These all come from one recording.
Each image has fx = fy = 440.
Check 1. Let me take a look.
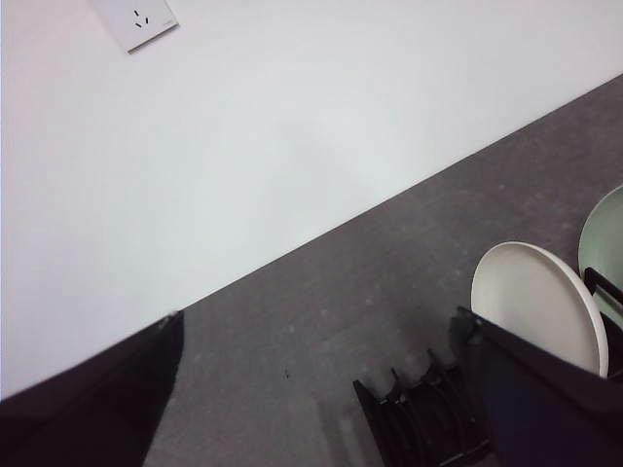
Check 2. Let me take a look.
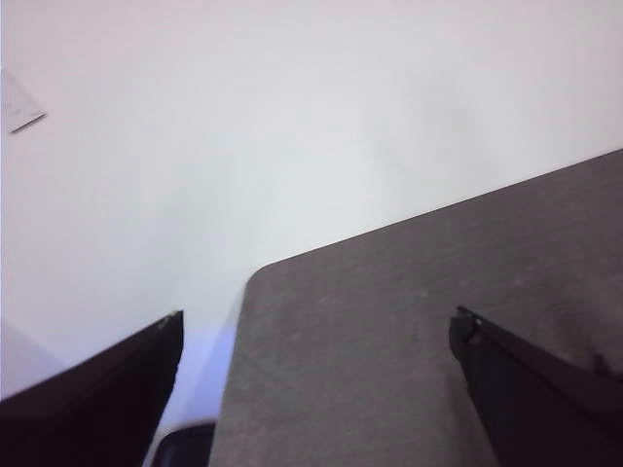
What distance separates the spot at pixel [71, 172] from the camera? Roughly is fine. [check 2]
about 897 mm
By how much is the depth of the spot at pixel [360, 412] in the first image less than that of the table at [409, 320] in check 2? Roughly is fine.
99 mm
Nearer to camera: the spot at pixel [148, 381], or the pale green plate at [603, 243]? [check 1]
the spot at pixel [148, 381]
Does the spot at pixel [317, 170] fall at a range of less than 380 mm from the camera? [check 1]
no
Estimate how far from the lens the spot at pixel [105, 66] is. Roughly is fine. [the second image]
about 774 mm
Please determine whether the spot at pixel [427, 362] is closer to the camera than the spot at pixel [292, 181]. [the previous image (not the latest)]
yes
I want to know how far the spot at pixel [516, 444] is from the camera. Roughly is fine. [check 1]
about 100 mm
